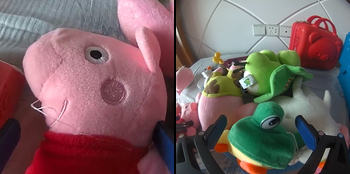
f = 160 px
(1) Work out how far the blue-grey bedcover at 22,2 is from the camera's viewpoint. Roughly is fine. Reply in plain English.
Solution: From where the picture was taken, the blue-grey bedcover at 22,2 is about 7 in away.
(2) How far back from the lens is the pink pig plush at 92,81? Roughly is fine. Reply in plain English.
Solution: The pink pig plush at 92,81 lies at roughly 4 in from the camera.
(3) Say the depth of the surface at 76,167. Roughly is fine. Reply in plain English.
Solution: Seen from the camera, the surface at 76,167 lies at a depth of 3 in.
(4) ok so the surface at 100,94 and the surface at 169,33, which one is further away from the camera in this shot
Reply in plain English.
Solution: Between the surface at 100,94 and the surface at 169,33, the greater distance from the camera belongs to the surface at 169,33.
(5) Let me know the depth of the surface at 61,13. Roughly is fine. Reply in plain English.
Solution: The scene depth at the surface at 61,13 is 7 in.
